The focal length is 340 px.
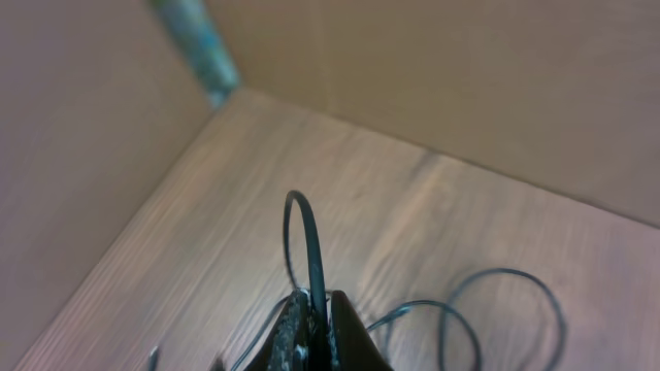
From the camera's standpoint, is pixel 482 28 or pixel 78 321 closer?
pixel 482 28

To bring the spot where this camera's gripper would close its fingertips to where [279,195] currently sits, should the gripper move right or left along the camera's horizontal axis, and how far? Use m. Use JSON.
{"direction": "left", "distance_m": 0.073}

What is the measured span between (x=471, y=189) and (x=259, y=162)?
333 mm

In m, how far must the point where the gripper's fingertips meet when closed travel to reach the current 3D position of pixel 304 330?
0.03

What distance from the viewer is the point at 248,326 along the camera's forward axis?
0.44 meters

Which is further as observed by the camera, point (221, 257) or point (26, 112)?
point (221, 257)

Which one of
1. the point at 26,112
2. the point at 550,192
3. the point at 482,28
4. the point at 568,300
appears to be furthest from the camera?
the point at 550,192

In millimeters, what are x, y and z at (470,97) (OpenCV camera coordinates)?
(171, -103, 396)

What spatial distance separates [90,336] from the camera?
0.47m

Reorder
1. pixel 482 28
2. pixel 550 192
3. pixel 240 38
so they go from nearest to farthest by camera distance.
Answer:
pixel 482 28 → pixel 550 192 → pixel 240 38

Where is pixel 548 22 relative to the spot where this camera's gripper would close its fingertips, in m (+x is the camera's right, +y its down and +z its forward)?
(0.192, -0.175, 0.192)

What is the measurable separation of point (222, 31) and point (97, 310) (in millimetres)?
460

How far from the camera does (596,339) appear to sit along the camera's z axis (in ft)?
1.24

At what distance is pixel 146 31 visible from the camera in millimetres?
451

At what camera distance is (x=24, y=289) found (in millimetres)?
430

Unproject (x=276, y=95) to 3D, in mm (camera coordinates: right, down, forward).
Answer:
(-90, -160, 603)

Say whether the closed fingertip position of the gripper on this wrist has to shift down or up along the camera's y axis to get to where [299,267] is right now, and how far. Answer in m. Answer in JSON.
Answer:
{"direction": "down", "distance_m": 0.081}

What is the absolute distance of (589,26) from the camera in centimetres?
27.4

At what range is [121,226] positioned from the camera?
527 millimetres

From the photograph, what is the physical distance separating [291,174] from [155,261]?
9.61 inches

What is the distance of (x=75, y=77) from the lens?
1.296 feet

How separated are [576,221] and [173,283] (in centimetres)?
56.4

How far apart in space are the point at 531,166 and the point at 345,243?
0.27m

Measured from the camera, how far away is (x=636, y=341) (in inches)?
14.69

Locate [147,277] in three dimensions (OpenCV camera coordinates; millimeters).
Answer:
(-266, 139, 494)

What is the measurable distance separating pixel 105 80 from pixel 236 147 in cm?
21.1

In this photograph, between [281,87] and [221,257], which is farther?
[281,87]
